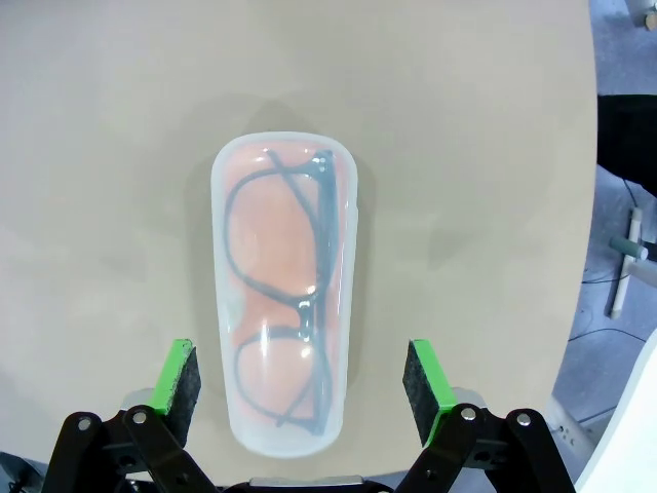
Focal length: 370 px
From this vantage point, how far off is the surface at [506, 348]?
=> Around 0.216 m.
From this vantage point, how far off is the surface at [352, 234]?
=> Around 0.182 m.
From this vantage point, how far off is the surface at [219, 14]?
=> Around 0.143 m.
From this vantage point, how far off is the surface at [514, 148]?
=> Around 0.178 m.
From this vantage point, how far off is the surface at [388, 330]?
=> Around 0.200 m.
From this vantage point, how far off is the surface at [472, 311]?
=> Around 0.203 m.
